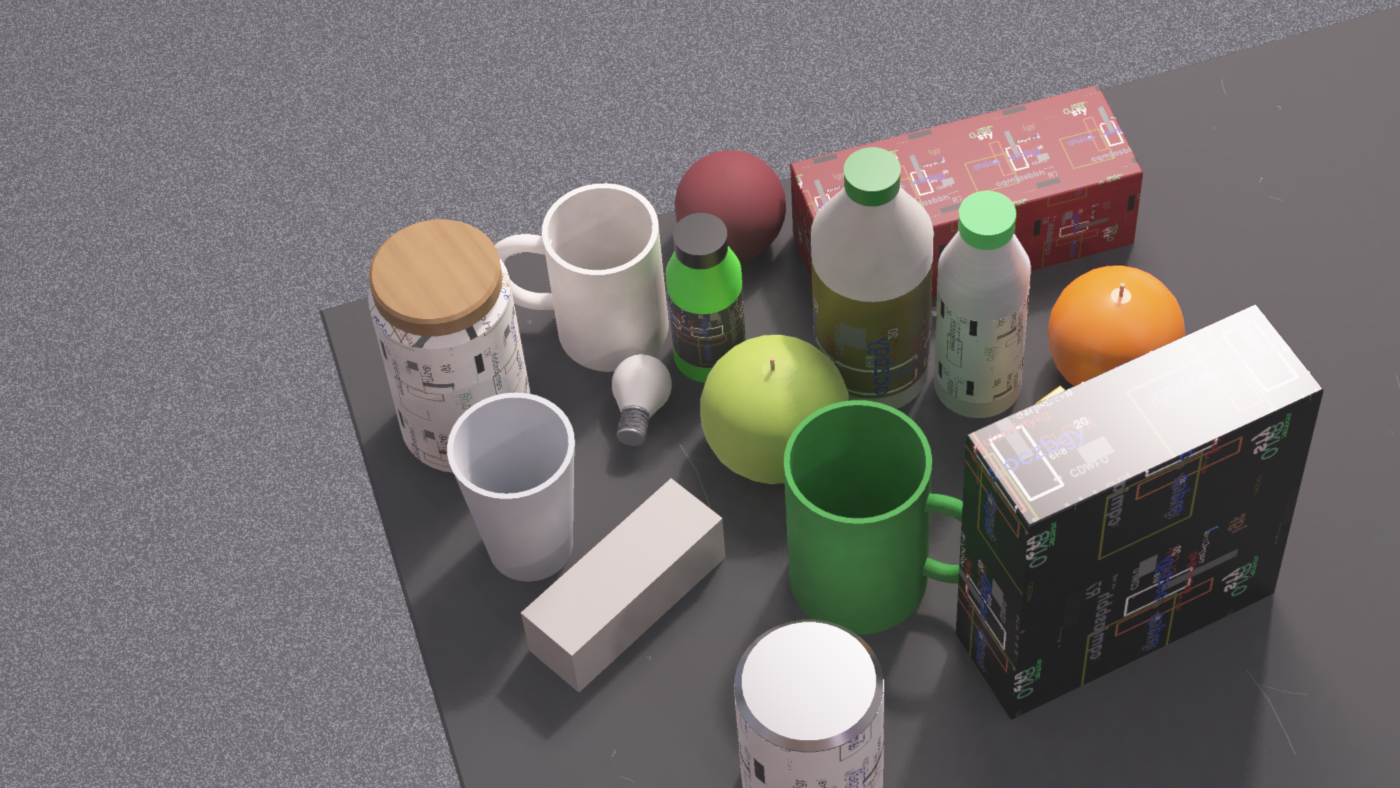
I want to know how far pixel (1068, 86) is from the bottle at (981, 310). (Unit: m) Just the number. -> 1.46
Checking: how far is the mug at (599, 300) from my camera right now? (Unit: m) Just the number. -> 1.49
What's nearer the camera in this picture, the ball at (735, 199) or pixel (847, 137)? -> ball at (735, 199)
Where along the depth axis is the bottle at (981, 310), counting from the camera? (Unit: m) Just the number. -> 1.43
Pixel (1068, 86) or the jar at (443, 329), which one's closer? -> jar at (443, 329)
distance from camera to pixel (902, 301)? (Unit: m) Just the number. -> 1.44
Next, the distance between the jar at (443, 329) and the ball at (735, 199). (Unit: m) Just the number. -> 0.23
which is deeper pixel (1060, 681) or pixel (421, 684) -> pixel (421, 684)
